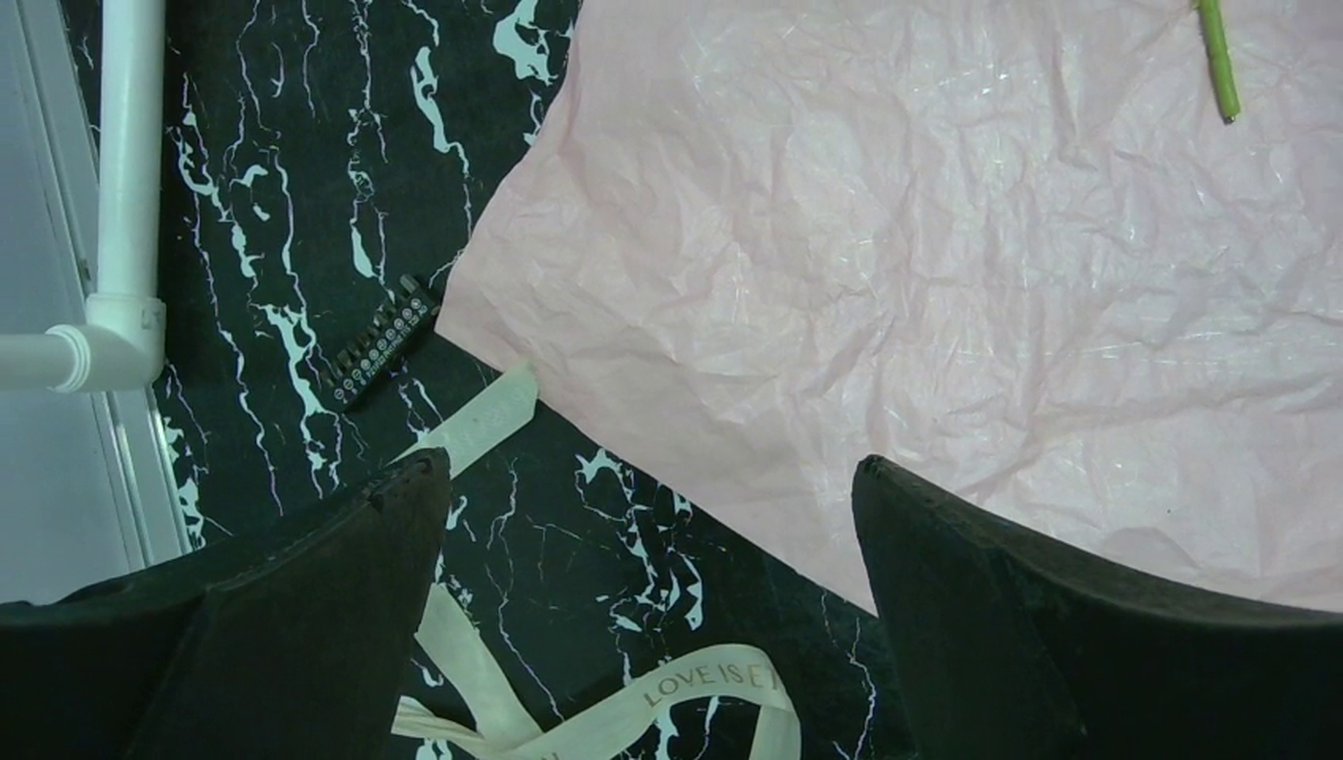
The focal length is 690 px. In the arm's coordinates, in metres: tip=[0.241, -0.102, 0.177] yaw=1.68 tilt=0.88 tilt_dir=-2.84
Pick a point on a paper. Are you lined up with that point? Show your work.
Paper: at (901, 230)
Spot straight below the gripper: (732, 418)
Gap right in the picture ≈ 0.070 m
Gap up in the picture ≈ 0.081 m
Picture right, in the arm's axes = (cos(yaw), sin(yaw)) = (cos(1.68), sin(1.68)) = (-0.109, 0.994)
Picture up, in the arm's axes = (-sin(yaw), cos(yaw)) = (-0.994, -0.109)
Move = gap right × picture right + gap up × picture up = 0.070 × (-0.109, 0.994) + 0.081 × (-0.994, -0.109) = (-0.088, 0.061) m
Target = tip + move = (0.241, -0.102) + (-0.088, 0.061) = (0.153, -0.041) m
Distance to move = √((-0.088)² + 0.061²) = 0.107 m
Lined up (within 0.02 m)? 0.107 ≥ 0.02, so no
